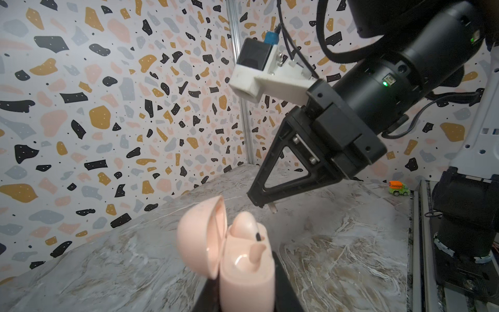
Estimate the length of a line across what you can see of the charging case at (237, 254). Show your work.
Physical size ~ 3.1 cm
Edge pixels: (208, 278), (266, 231)
Size in the image = sqrt((266 - 208)**2 + (278 - 231)**2) = 75 px
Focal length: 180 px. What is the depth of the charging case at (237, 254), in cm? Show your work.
Distance from the camera = focal length * physical size / size in the image = 180 * 3.1 / 75 = 7.4 cm
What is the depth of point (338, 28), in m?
0.628
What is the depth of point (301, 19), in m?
0.694
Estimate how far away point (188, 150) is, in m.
0.769
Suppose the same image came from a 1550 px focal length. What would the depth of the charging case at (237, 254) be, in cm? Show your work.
Distance from the camera = focal length * physical size / size in the image = 1550 * 3.1 / 75 = 64.1 cm
